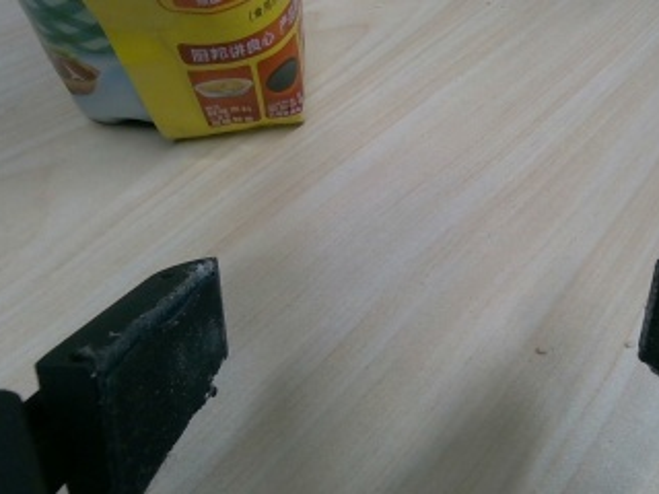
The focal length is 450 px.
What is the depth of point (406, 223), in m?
0.144
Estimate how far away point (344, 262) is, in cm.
13.5
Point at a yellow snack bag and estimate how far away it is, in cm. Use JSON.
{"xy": [209, 52], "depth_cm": 11.2}
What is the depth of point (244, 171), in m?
0.148
